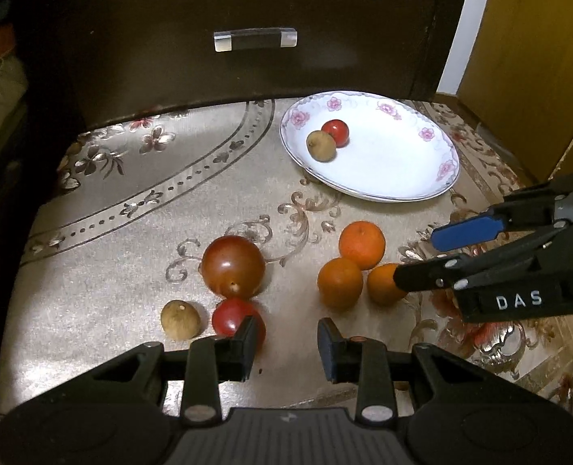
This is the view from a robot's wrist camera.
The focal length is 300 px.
Now find how far the big dark tomato seen at (233, 266) is from the white floral plate seen at (387, 175).
Answer: 18 cm.
the depth at the small red tomato seen at (335, 131)?
Answer: 28 cm.
Pixel (405, 151) vs the big dark tomato seen at (233, 266): how much deeper into the scene is the first?
Answer: 12 cm.
The patterned cloth seen at (123, 224) — depth?
Answer: 24 cm.
How distant is the small red tomato seen at (335, 131) from the tan longan seen at (320, 145)?
Answer: 3 cm.
Estimate, in the real 3D scene, the distance from the patterned cloth seen at (123, 224) to pixel (250, 288).
Answer: 14 cm.
From the camera, how far is the tan longan seen at (320, 145)?
Answer: 27 cm.
